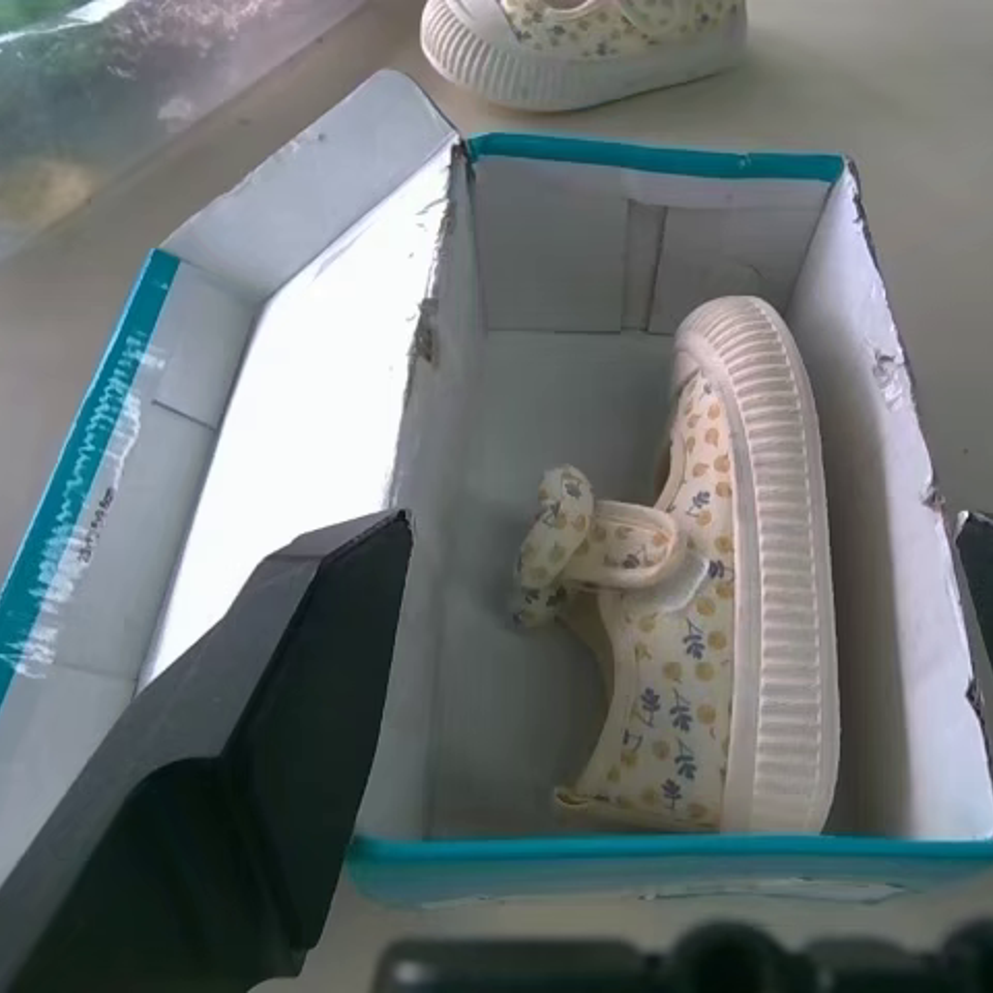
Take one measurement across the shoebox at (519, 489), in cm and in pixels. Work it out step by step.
Real span ≈ 21.0 cm
Endpoints: (48, 489), (936, 489)
Span in the image = 936 − 48 = 888 px
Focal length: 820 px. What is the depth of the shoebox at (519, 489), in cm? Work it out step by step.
Depth = focal length × real span ÷ span in the image = 820 × 21.0 ÷ 888 = 19.4 cm
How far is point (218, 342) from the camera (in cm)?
26.3
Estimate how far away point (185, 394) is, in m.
0.245
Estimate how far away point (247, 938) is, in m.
0.065
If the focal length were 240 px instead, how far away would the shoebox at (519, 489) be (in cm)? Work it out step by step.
Depth = focal length × real span ÷ span in the image = 240 × 21.0 ÷ 888 = 5.7 cm
